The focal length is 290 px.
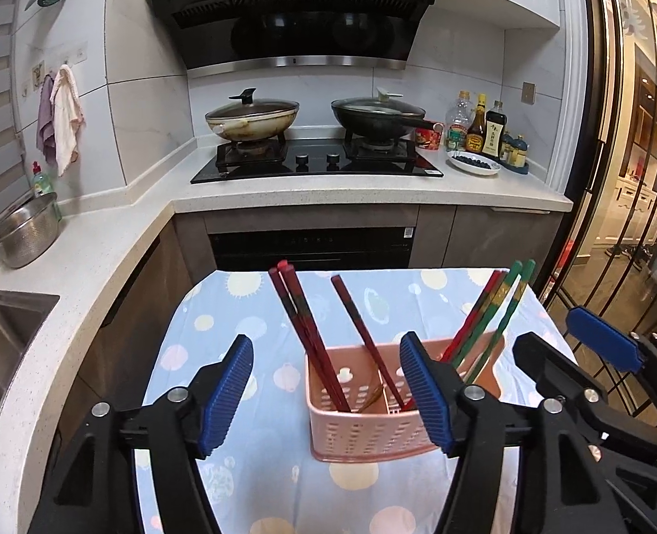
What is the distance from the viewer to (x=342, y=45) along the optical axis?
33.57 inches

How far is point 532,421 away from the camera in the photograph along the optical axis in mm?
60

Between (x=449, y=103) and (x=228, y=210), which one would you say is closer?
(x=228, y=210)

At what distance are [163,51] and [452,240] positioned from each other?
1.202m

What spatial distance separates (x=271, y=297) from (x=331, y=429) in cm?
28.9

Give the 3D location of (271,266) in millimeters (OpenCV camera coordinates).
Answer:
(-170, -2, 848)

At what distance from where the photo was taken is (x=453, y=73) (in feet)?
3.241

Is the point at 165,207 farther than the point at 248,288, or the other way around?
the point at 165,207

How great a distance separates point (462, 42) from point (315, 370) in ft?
4.678

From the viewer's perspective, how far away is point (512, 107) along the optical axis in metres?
0.979

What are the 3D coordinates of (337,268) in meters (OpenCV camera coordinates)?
(0.028, 0.003, 0.871)

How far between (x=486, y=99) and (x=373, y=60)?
0.524 metres

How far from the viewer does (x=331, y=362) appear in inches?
9.26

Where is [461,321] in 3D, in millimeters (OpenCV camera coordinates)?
(223, 92, 436)

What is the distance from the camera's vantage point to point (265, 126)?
784 mm

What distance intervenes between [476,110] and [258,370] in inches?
47.74

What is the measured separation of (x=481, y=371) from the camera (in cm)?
25.7

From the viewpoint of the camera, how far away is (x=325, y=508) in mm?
222

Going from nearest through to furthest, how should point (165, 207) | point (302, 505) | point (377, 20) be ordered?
point (302, 505) < point (165, 207) < point (377, 20)

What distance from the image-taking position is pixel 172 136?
88.9 centimetres

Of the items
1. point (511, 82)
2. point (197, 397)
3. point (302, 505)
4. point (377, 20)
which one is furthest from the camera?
point (511, 82)

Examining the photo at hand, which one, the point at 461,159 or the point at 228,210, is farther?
the point at 461,159

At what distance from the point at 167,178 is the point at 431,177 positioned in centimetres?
85.0
